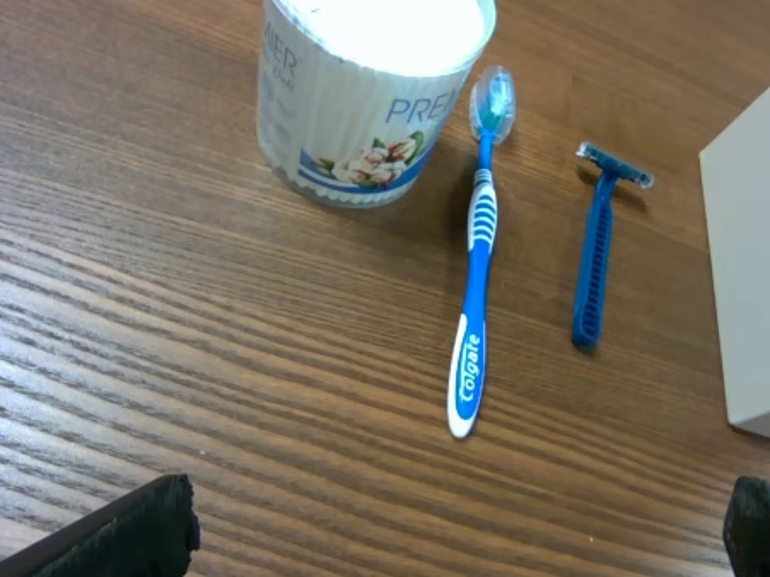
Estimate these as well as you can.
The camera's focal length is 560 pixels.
What planar nudge makes the fingers point straight at the toothbrush near [494, 93]?

right: 0.6 in / up: 1.9 in

What advance is still needed to bring the fingertips level with the toothbrush near [494, 93]?

8.7 in

